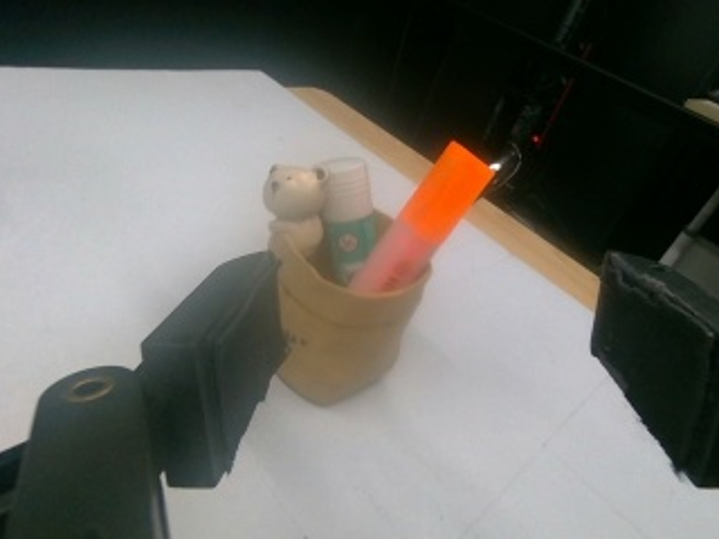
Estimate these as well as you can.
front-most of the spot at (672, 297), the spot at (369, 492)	The spot at (672, 297).
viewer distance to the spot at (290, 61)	128.4 cm.
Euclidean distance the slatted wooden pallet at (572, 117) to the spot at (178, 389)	Not found.
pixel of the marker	(419, 218)
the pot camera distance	21.2 cm.
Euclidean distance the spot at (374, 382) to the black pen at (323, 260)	Not visible.
